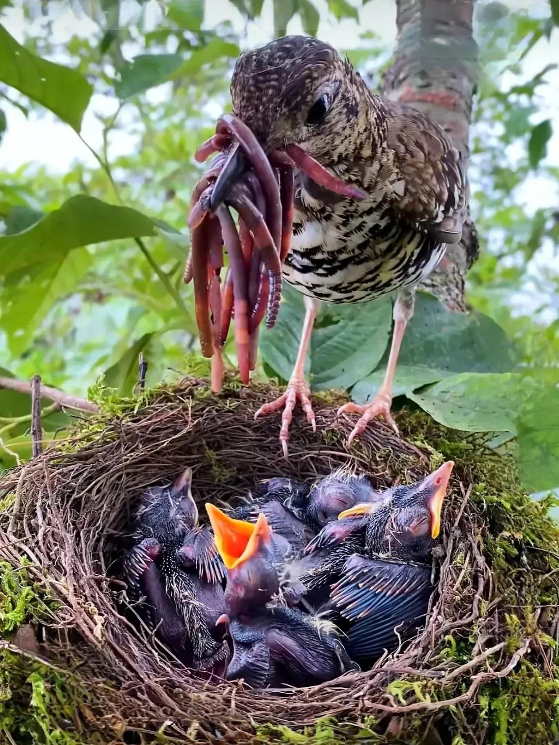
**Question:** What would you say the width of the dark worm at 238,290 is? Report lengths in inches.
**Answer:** ~0.2 inches

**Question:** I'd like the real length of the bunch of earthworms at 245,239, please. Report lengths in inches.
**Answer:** ~3.7 inches

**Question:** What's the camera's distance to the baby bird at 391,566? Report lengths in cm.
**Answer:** ~38.6 centimeters

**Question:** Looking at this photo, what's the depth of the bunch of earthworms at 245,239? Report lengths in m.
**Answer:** ~0.326 meters

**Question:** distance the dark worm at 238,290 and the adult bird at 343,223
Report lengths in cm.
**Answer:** ~9.7 centimeters

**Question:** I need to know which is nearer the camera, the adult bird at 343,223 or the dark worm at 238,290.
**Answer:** The dark worm

